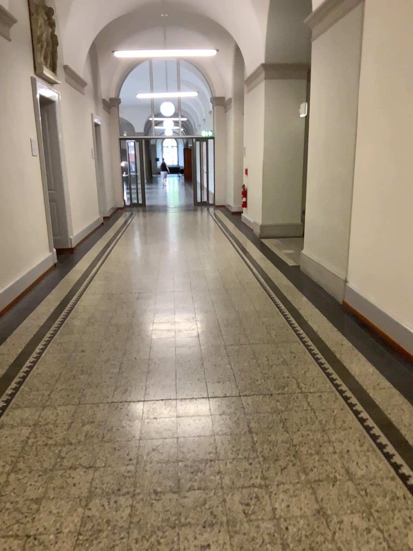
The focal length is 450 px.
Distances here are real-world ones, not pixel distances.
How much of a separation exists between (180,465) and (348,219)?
10.1 ft

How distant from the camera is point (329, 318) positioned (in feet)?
13.7

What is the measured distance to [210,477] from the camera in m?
2.14

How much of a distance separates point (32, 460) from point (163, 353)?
55.3 inches

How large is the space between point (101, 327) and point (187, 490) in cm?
226

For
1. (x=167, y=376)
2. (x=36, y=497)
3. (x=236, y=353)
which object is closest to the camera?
(x=36, y=497)

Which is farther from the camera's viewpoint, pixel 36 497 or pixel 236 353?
pixel 236 353

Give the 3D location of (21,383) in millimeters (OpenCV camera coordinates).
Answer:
(-1251, 735, 3059)

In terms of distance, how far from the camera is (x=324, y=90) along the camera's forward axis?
4.58m

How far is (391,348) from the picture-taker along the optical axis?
3.56m

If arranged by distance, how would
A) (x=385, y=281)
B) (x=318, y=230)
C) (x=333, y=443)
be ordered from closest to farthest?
(x=333, y=443) → (x=385, y=281) → (x=318, y=230)

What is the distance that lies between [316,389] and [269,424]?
0.53m

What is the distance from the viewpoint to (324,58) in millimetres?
4555

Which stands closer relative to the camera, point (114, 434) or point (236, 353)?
point (114, 434)

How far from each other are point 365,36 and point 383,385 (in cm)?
282

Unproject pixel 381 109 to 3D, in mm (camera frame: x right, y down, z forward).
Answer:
(1392, -1316, 3646)

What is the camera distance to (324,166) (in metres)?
4.68

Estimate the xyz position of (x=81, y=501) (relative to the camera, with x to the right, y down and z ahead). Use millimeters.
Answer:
(-553, 1001, 1999)

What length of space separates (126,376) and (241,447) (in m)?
1.09

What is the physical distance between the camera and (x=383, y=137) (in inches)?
144

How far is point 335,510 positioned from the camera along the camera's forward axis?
1935 millimetres

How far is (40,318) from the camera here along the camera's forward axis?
14.1ft

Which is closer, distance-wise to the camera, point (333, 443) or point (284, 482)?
point (284, 482)
